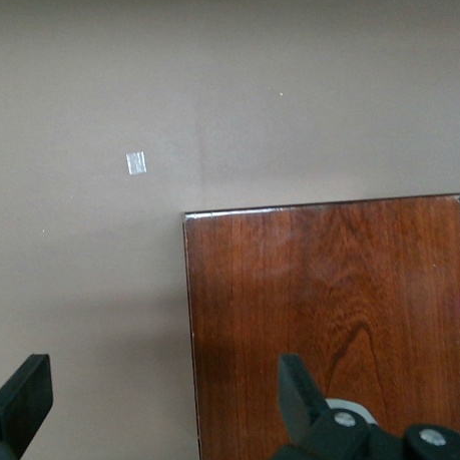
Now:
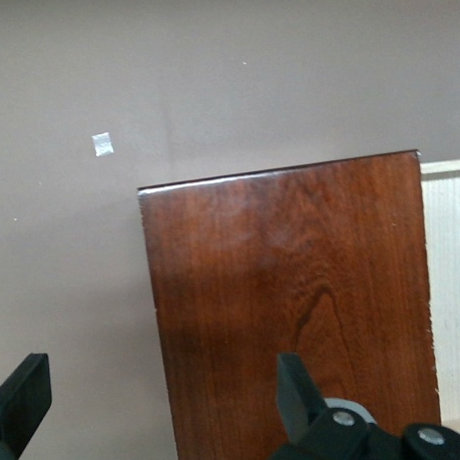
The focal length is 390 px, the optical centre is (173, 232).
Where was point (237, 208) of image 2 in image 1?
[281, 239]
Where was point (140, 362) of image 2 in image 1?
[157, 382]
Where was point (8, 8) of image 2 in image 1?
[55, 25]
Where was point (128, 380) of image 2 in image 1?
[144, 400]
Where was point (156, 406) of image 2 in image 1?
[170, 428]
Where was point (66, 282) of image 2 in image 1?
[89, 296]
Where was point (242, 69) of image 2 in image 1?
[278, 100]
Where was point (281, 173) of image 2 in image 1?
[326, 208]
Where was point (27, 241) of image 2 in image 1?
[54, 253]
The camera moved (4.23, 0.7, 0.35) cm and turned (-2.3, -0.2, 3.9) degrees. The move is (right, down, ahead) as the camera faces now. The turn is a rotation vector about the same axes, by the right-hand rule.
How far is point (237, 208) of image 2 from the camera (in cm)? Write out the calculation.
Same point in image 1: (281, 239)
Lens distortion: small
Without the rotation = (281, 239) rotated by (2.3, 0.2, -3.9) degrees = (282, 216)
Disparity in x = 282 − 237 = 45 px
Pixels from centre = 282 − 173 = 109 px
Depth = (focal length × move right − pixels from centre × move ahead) / disparity = (390 × 4.23 − 109 × 0.35) / 45 = (1649.7 − 38.15) / 45 = 1611.55 / 45 = 35.8 cm
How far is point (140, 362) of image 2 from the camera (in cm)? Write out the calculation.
Same point in image 1: (157, 382)
Lens distortion: small
Without the rotation = (157, 382) rotated by (2.3, 0.2, -3.9) degrees = (168, 365)
Disparity in x = 168 − 140 = 28 px
Pixels from centre = 168 − 173 = -5 px
Depth = (focal length × move right − pixels from centre × move ahead) / disparity = (390 × 4.23 − (-5) × 0.35) / 28 = (1649.7 − (-1.75)) / 28 = 1651.45 / 28 = 59.0 cm
